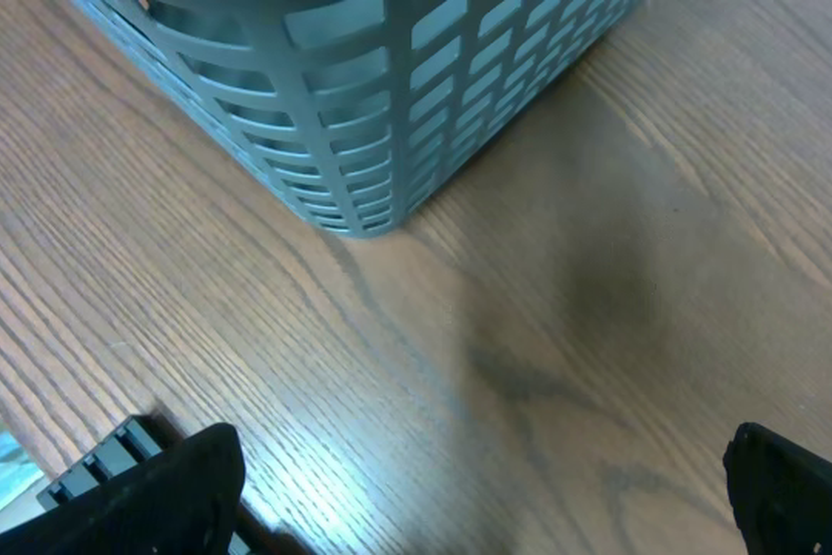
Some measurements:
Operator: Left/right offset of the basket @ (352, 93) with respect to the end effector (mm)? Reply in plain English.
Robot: Seen from the wrist camera, the basket @ (352, 93) is offset from the fingertips by 40 mm left.
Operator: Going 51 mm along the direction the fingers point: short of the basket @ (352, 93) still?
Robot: yes
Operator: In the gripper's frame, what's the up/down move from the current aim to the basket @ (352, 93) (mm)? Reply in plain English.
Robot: In the gripper frame, the vertical correction needed to align with the basket @ (352, 93) is 55 mm up.
